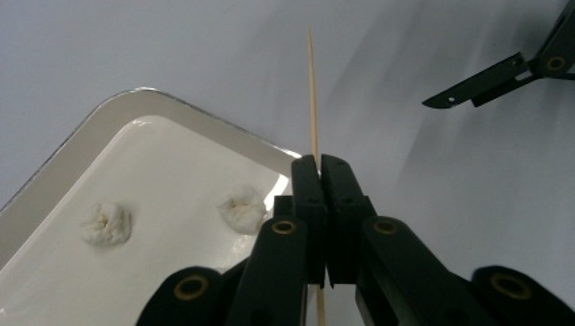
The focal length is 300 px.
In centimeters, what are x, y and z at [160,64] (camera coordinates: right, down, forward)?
(-8.9, -6.9, 20.4)

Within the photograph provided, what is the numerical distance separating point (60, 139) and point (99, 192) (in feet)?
0.166

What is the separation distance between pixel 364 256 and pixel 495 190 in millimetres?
135

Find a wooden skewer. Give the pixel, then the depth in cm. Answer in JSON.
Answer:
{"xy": [312, 95], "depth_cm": 18.7}

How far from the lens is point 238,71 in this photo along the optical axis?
0.200m

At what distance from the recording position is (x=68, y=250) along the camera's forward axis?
15.5cm

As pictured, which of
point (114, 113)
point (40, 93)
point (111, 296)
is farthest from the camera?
point (40, 93)

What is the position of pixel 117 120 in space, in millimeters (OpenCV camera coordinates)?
(-103, -26, 177)

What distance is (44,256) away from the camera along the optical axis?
6.06 inches

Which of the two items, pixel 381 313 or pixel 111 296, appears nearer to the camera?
pixel 381 313

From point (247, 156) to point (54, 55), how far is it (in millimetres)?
167

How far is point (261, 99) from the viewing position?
0.191 m

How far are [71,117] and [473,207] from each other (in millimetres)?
249

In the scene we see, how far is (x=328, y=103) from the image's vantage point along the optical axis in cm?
18.8

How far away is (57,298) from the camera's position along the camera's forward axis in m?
0.146

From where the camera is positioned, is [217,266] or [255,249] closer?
[255,249]

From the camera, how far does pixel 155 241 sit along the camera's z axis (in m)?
0.155

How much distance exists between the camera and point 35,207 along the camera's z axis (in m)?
0.156

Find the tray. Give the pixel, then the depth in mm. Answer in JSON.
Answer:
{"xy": [82, 136], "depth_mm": 165}
